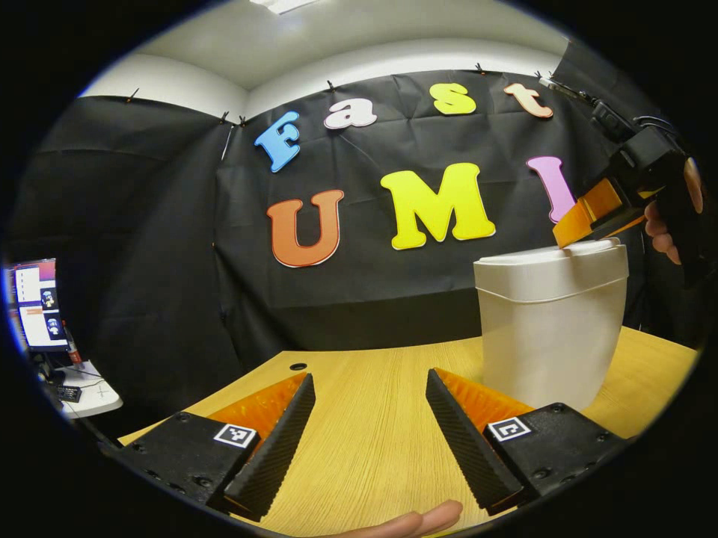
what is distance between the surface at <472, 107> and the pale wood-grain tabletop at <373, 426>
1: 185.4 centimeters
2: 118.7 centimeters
2
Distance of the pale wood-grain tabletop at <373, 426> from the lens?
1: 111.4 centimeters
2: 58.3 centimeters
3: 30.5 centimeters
3
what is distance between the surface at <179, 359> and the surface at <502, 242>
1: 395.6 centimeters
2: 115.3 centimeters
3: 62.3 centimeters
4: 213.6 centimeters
2
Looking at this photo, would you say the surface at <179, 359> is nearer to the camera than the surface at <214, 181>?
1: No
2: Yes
2
